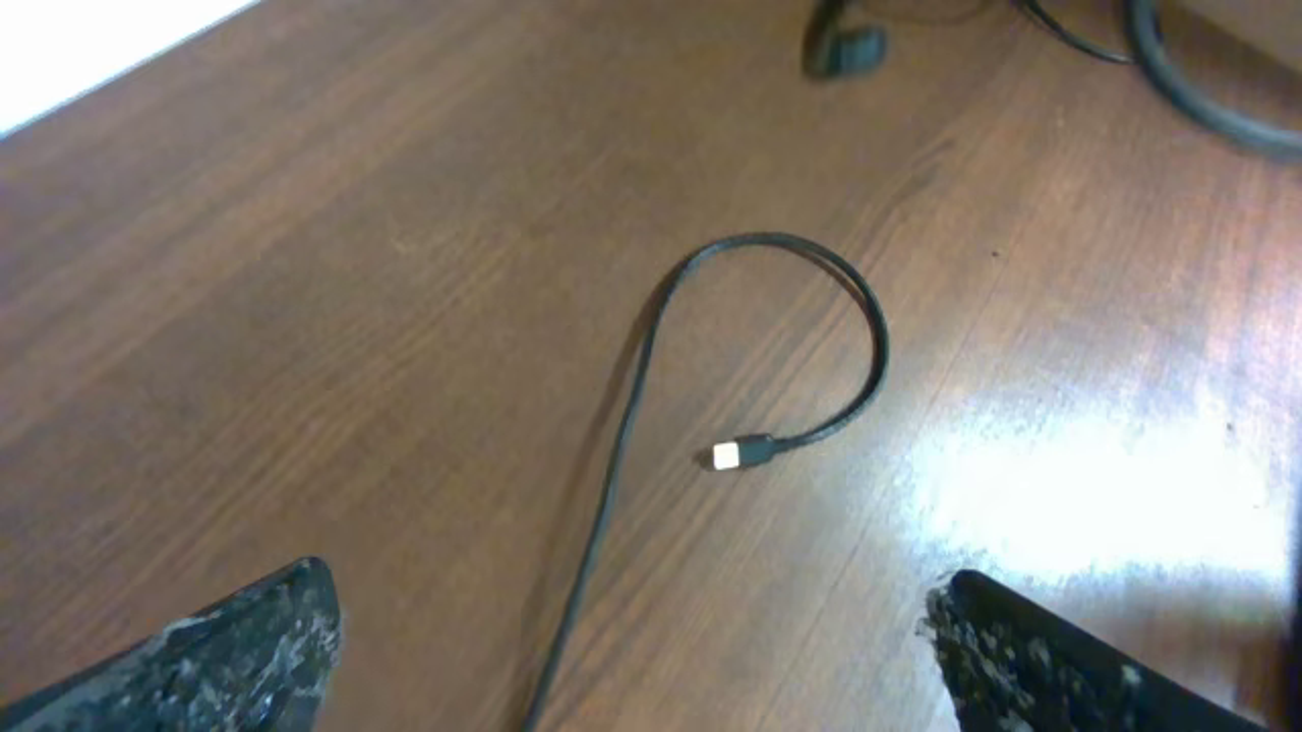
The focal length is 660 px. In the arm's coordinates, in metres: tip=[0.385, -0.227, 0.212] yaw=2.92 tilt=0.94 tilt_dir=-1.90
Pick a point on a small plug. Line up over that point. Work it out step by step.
Small plug: pixel (739, 454)
Going straight down, the gripper lands at: (571, 671)
Gap right in the image ≈ 0.080 m
Gap up in the image ≈ 0.105 m
Image right, in the arm's axes = (cos(yaw), sin(yaw)) = (cos(2.92), sin(2.92)) = (-0.976, 0.220)
Image up, in the arm's axes = (-sin(yaw), cos(yaw)) = (-0.220, -0.976)
Move = gap right × image right + gap up × image up = 0.080 × (-0.976, 0.220) + 0.105 × (-0.220, -0.976) = (-0.101, -0.085) m
Goal = tip + move = (0.385, -0.227) + (-0.101, -0.085) = (0.284, -0.312) m
Length of the move = √((-0.101)² + (-0.085)²) = 0.132 m
Lined up already (within 0.02 m)? 0.132 ≥ 0.02, so no
